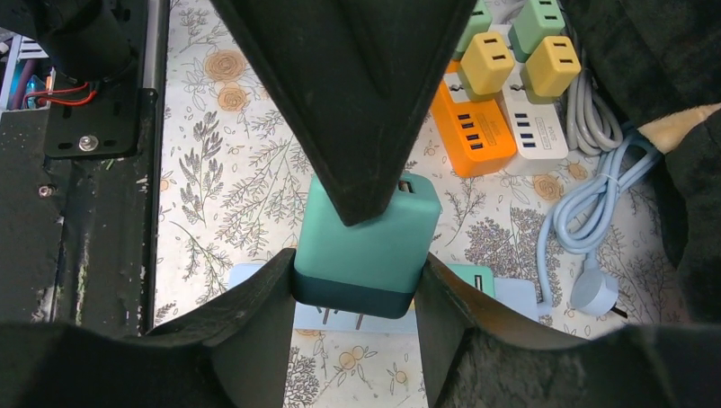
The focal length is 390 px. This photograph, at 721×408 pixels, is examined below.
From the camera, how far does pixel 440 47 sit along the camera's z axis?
0.084 meters

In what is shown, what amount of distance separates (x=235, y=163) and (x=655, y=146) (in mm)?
360

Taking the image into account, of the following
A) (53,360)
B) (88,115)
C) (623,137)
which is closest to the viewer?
(53,360)

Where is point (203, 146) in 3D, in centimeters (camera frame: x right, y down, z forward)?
(-13.9, -5.1, 34.3)

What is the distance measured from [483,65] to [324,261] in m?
0.269

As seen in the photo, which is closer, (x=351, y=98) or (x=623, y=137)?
(x=351, y=98)

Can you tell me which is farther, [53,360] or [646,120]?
[646,120]

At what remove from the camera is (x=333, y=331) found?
29.5 cm

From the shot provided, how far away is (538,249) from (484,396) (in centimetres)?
30.3

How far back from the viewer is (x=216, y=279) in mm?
300

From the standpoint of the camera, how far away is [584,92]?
37.5 cm

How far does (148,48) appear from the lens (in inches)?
14.78

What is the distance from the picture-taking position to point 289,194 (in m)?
0.334

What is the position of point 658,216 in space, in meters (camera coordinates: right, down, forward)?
(0.283, 0.012, 0.368)

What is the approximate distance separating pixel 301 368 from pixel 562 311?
21.7 cm

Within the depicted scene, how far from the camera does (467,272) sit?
24.7 cm

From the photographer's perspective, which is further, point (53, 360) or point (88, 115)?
point (88, 115)

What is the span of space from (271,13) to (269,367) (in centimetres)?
8.1

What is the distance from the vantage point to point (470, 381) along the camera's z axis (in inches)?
2.80

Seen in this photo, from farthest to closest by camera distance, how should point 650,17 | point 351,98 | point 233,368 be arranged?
point 650,17 → point 351,98 → point 233,368

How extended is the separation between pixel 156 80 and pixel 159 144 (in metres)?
0.069

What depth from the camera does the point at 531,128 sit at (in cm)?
35.3

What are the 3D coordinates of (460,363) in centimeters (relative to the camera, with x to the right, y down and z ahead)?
(2.0, 3.2, 7.7)
